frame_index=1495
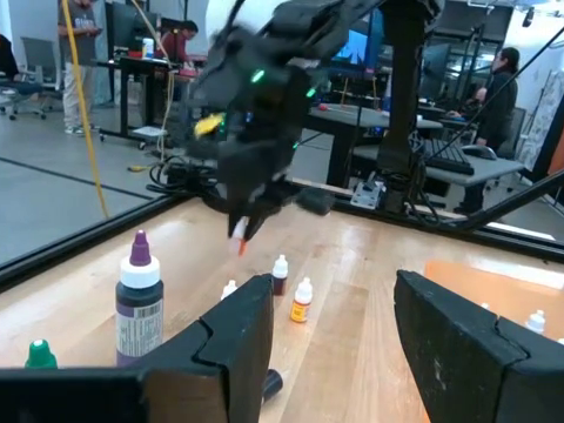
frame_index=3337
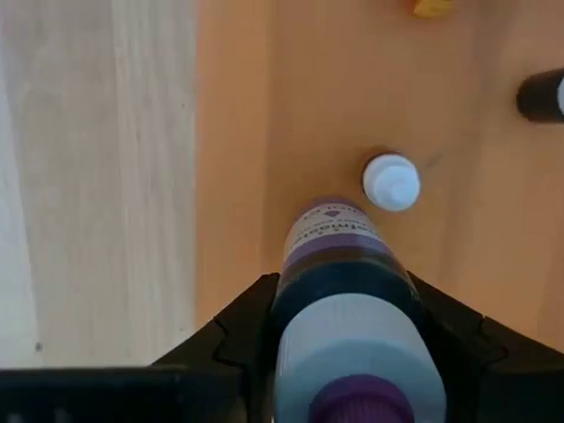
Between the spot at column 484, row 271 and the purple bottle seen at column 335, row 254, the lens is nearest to the purple bottle seen at column 335, row 254.
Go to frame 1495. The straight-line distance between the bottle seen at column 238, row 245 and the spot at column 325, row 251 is 0.156 m.
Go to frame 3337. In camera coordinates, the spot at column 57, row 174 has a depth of 0.168 m.
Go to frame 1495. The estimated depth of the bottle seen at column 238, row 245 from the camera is 0.484 m.
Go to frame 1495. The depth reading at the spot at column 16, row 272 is 0.403 m.
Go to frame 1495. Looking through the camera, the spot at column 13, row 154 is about 3.694 m away.
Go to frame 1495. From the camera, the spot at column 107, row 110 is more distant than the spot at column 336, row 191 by 3.975 m.
